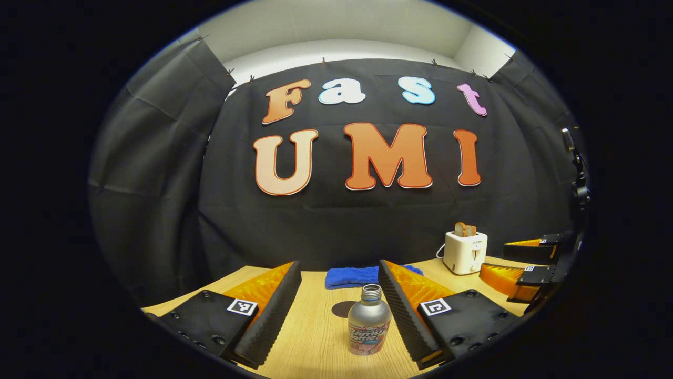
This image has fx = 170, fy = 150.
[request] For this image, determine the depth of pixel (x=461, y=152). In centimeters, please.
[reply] 58.5 cm
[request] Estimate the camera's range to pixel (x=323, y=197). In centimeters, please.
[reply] 66.9 cm
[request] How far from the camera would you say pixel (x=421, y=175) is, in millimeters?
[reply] 629 mm
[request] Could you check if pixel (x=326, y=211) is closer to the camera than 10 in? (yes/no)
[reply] no
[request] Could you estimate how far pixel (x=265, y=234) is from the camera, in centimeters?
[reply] 67.8 cm
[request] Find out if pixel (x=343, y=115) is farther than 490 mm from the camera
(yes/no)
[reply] yes
